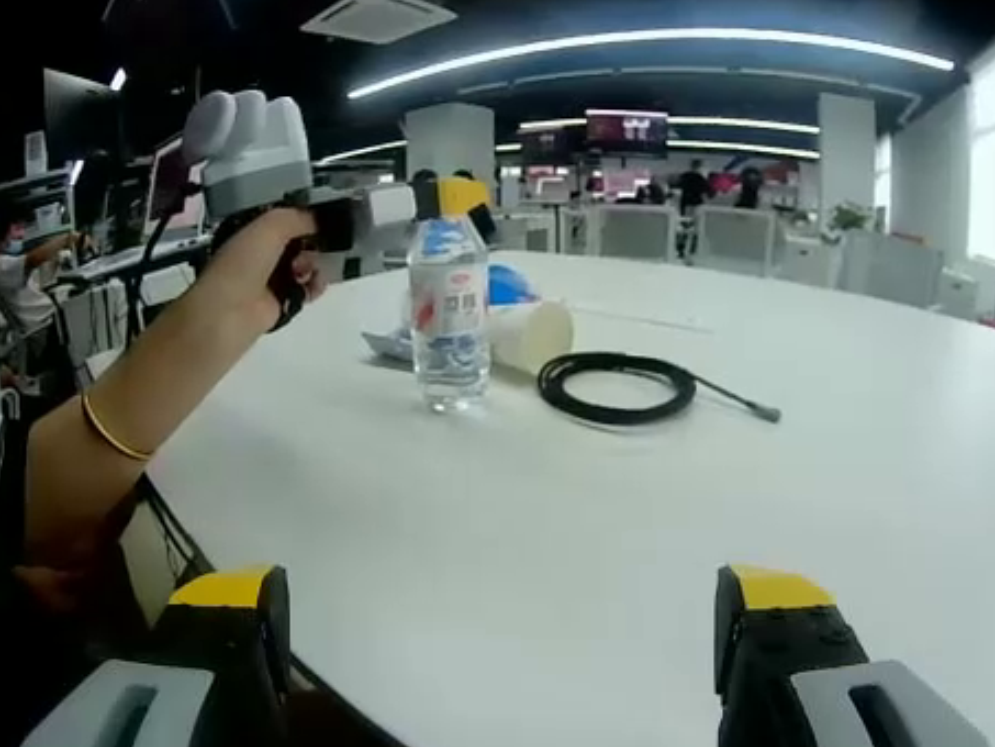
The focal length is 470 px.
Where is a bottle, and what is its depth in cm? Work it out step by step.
Pixel: (446, 319)
Opposite edges: (411, 314), (486, 314)
Size in the image = 486 - 411 = 75 px
Physical size ≈ 5.5 cm
Depth = focal length × physical size / size in the image = 470 × 5.5 / 75 = 34.5 cm
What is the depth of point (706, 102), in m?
4.63
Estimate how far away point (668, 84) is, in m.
4.70
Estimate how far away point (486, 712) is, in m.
0.13
